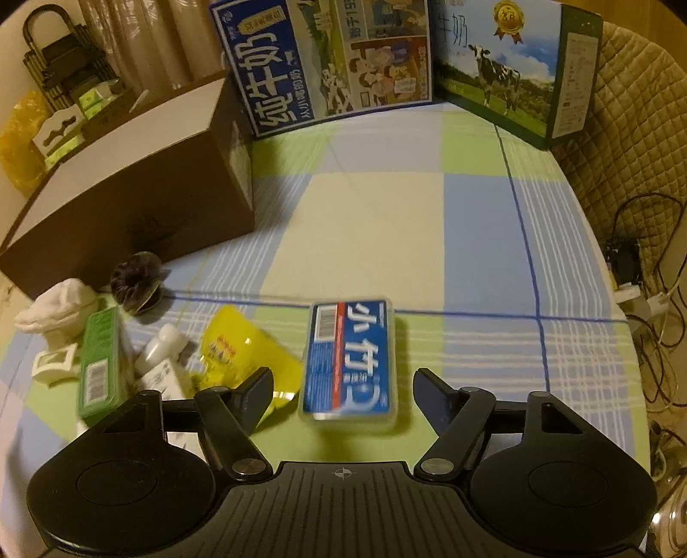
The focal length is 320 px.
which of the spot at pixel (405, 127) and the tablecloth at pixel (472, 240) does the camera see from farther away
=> The spot at pixel (405, 127), I'd say.
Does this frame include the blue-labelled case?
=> yes
